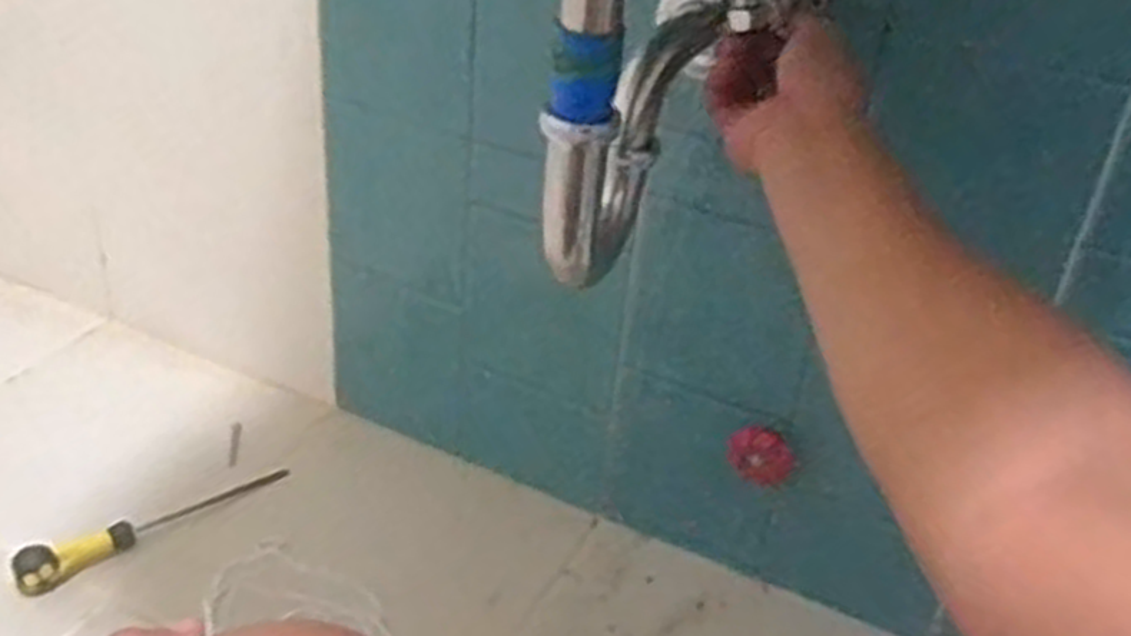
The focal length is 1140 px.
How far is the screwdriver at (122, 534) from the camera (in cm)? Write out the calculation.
Edge pixels: (21, 595), (286, 468)
Physical size parallel to the image plane ≈ 24.7 cm
Size in pixels = sqrt((286 - 21)^2 + (595 - 468)^2) = 294 px
Depth = focal length * physical size / size in pixels = 1140 * 24.7 / 294 = 95.8 cm
